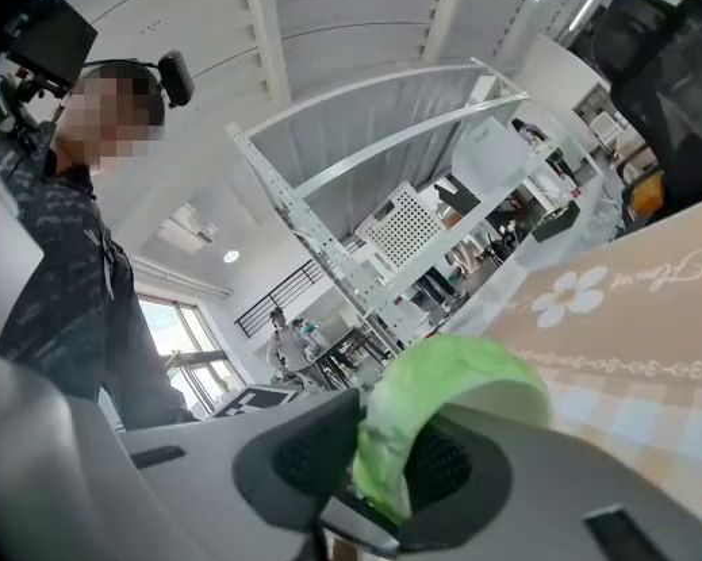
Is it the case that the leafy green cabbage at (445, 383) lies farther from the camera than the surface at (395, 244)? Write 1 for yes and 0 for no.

0

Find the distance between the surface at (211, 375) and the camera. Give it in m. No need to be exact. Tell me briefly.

The surface at (211, 375) sits 4.22 metres from the camera.

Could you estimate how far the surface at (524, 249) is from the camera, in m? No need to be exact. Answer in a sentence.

Along the camera's viewing axis, the surface at (524, 249) is 1.04 metres out.

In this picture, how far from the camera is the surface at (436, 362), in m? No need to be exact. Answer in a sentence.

Judging by eye, the surface at (436, 362) is 0.08 metres from the camera.

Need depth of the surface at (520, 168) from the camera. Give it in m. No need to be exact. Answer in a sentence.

From the viewpoint of this photo, the surface at (520, 168) is 0.60 metres away.

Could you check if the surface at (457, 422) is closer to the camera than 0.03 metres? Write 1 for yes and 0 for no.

0

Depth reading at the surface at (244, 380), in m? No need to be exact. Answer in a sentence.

The distance from the camera to the surface at (244, 380) is 5.02 metres.

